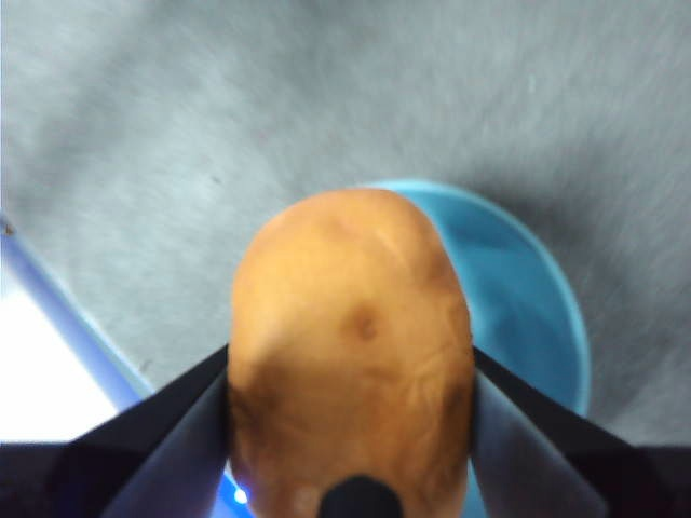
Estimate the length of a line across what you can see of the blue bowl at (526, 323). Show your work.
Actual size ~ 9.0 cm
Edges: (435, 183), (586, 410)
Size in pixels = sqrt((586 - 435)**2 + (410 - 183)**2) = 273 px
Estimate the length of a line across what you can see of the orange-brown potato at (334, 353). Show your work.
Actual size ~ 5.0 cm
Edges: (230, 353), (471, 353)
Size in pixels = 471 - 230 = 241 px
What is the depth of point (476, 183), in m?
0.223
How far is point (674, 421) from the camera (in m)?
0.182
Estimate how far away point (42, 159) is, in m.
0.336
